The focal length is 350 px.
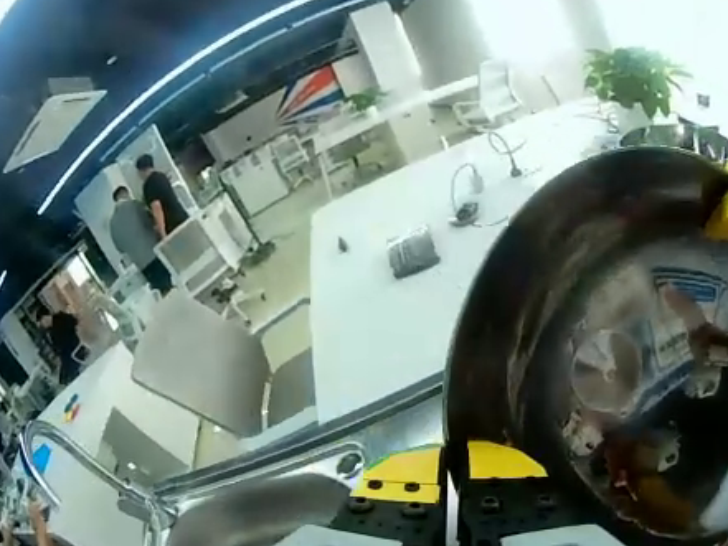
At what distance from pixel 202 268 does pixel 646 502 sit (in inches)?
109.01

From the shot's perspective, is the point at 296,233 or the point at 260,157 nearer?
the point at 296,233

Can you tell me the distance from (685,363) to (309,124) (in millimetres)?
6448

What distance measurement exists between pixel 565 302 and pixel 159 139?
4654mm

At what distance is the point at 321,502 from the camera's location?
40.7 cm

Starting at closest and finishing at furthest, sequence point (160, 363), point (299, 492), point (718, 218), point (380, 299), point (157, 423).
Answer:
point (718, 218)
point (299, 492)
point (380, 299)
point (160, 363)
point (157, 423)

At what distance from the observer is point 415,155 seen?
3.539 meters

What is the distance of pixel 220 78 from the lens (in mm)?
4436

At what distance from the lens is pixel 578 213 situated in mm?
107

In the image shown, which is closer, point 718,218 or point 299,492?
point 718,218

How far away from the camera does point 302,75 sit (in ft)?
18.023

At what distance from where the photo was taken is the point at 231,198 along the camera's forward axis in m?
4.043

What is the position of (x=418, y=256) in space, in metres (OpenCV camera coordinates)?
(0.118, -0.036, 0.754)

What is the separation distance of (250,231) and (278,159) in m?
2.143

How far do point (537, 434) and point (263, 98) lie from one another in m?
6.550

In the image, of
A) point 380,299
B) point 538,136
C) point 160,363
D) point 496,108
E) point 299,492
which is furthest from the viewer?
point 496,108

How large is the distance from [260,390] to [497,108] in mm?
2868

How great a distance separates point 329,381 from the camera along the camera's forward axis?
0.593 m

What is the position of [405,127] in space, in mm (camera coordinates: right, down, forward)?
(375, -1509, 3395)

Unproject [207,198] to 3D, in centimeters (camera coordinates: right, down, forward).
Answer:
(-188.0, -86.2, 376.3)

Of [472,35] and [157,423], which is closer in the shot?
[157,423]

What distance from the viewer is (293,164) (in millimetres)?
5724

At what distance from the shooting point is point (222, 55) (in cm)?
378.9
